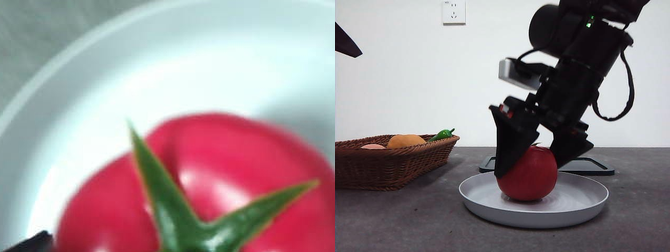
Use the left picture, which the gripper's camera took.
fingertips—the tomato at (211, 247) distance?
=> 3.8 cm
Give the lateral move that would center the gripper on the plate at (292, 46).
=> Right: 2.3 cm
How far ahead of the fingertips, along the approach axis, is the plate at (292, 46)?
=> 4.6 cm
